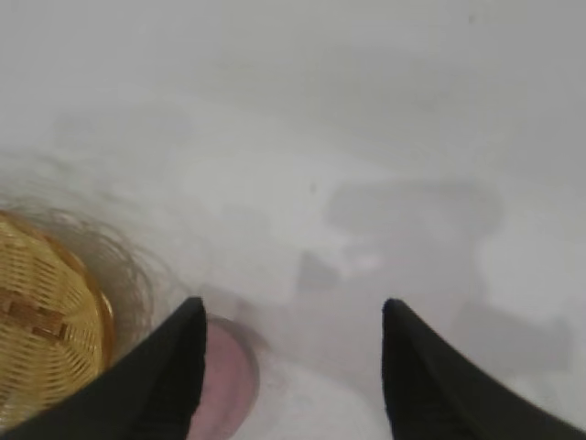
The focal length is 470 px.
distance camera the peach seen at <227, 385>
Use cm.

21 cm

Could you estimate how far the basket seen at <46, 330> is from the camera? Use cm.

26 cm

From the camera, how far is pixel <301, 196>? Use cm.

25 cm

